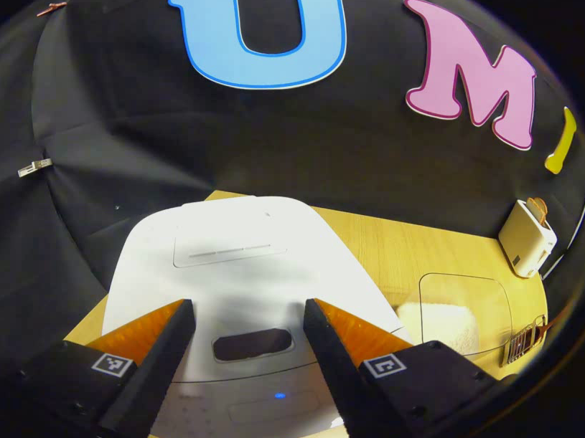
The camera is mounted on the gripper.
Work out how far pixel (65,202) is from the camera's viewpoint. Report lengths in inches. Looks like 16.4 inches.
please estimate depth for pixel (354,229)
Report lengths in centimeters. That's 54.8 centimeters.
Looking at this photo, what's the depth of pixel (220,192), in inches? It's 24.8 inches away.
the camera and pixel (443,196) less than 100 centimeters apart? yes
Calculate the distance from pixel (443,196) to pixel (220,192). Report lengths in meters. Roughly 0.600 meters in a straight line.
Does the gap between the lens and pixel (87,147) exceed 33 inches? no
